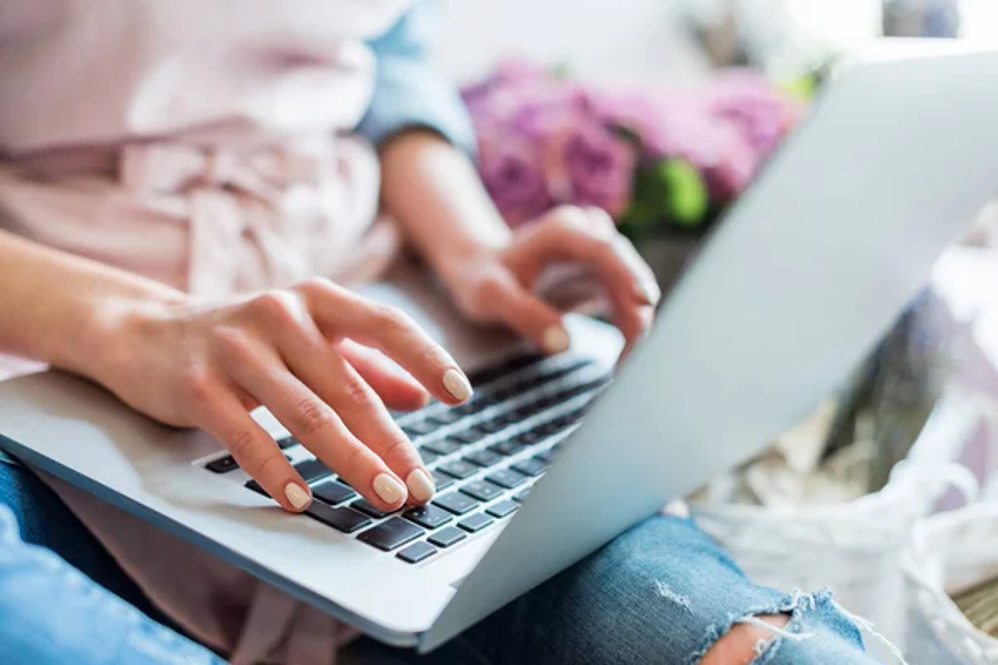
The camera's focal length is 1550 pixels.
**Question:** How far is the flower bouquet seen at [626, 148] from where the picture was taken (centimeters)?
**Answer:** 109.6 centimeters.

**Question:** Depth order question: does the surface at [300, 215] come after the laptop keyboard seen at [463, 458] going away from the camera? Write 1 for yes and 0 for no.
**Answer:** 1

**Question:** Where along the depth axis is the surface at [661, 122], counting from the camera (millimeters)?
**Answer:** 1110 millimeters.

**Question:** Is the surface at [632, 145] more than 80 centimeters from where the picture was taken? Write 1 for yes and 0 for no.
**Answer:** 1

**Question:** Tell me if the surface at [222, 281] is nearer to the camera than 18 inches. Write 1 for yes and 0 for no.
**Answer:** 0

